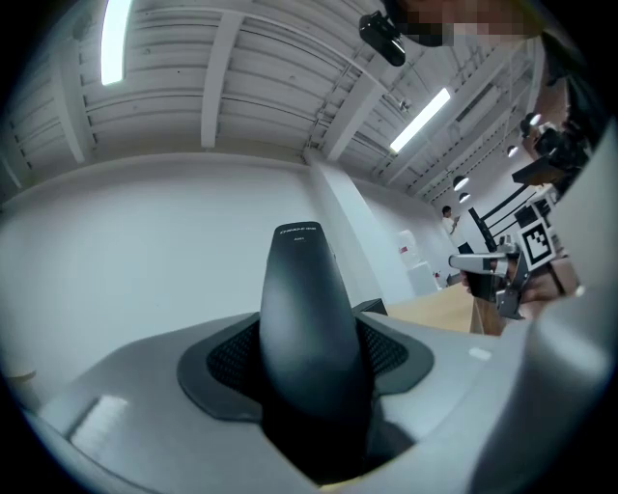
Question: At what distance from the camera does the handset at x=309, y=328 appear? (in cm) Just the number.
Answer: 9

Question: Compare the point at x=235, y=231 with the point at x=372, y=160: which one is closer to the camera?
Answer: point at x=235, y=231

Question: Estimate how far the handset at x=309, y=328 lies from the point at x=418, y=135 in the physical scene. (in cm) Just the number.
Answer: 367

